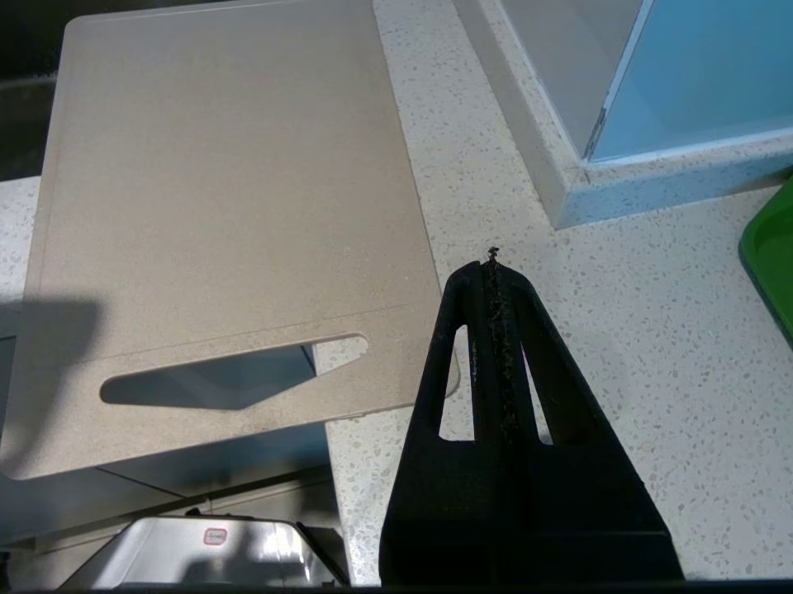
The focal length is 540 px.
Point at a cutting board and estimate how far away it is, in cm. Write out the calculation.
Position in the image: (228, 206)
Opposite edges: (30, 253), (413, 178)
Size in the image = √((413 − 30)² + (253 − 178)²) = 390 px
Actual size ≈ 23.9 cm
Depth = focal length × actual size / size in the image = 540 × 23.9 / 390 = 33.1 cm
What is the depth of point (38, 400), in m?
0.289
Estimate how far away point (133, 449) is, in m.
0.281
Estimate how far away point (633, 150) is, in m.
0.328
